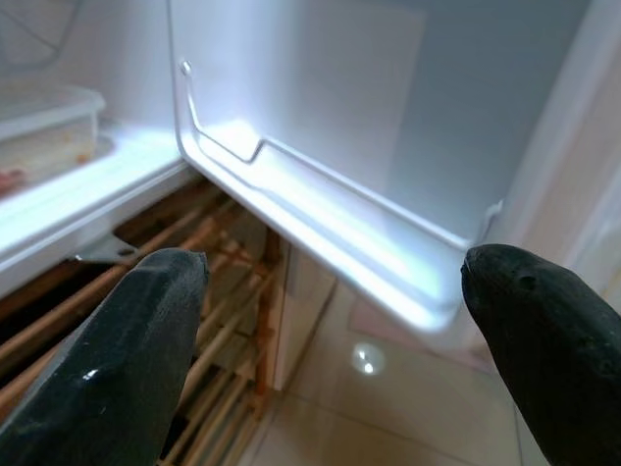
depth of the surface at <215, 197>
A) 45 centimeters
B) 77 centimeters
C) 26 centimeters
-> A) 45 centimeters
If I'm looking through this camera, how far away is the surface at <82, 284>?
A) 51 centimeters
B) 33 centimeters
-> B) 33 centimeters
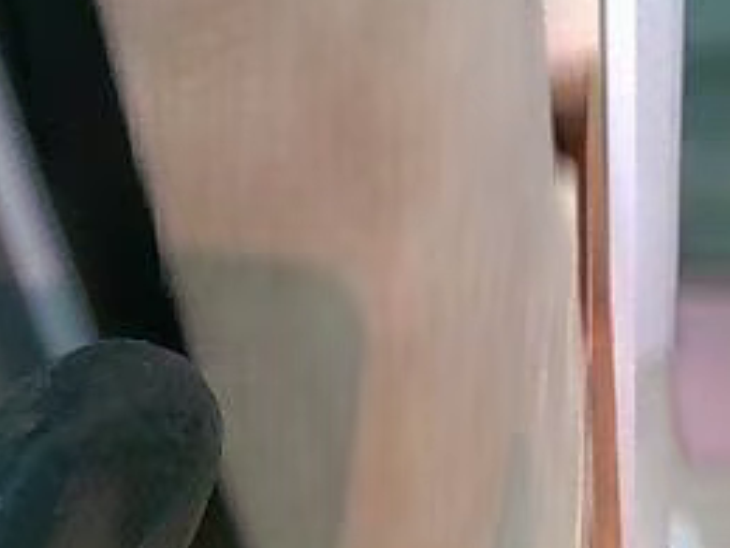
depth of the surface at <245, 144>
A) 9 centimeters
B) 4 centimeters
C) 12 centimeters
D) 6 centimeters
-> C) 12 centimeters
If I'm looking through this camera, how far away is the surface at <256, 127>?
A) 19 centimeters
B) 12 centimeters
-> B) 12 centimeters
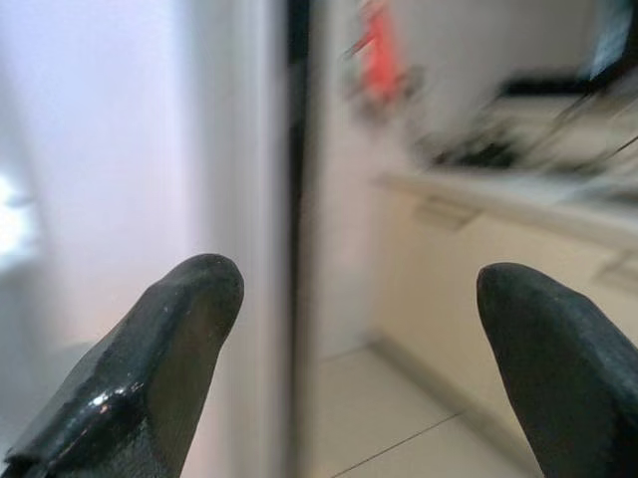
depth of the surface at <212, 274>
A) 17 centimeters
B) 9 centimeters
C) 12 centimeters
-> B) 9 centimeters
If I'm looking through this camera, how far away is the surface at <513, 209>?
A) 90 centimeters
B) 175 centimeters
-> A) 90 centimeters
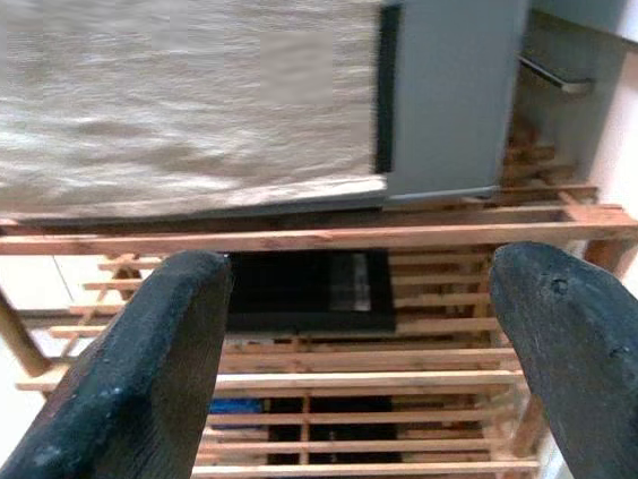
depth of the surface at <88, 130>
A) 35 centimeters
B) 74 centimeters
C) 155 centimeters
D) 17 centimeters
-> A) 35 centimeters
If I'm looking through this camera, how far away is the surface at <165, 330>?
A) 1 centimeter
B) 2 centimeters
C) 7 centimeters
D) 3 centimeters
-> C) 7 centimeters
